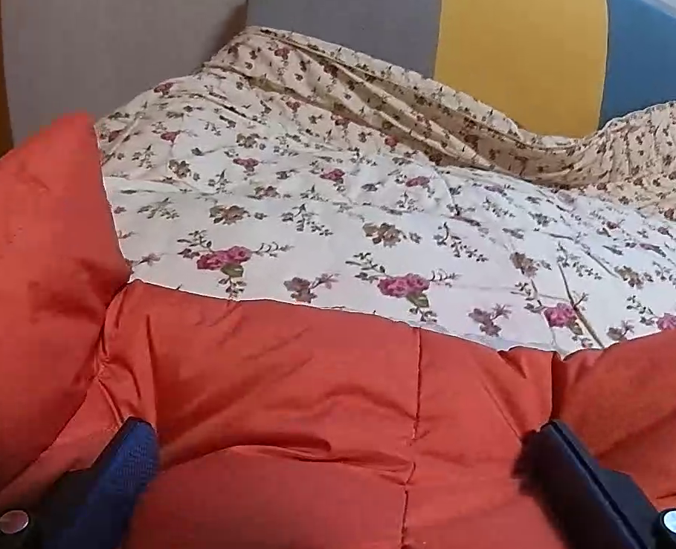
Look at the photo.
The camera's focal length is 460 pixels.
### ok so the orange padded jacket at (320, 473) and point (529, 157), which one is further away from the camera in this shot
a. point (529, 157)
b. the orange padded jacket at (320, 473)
a

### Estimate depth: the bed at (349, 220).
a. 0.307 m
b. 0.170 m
a

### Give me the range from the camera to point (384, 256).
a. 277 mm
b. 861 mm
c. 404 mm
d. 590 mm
a

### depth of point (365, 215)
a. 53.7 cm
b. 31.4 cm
b

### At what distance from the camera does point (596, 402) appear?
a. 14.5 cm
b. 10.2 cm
b

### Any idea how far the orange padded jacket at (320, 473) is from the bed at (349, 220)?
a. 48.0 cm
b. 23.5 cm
b

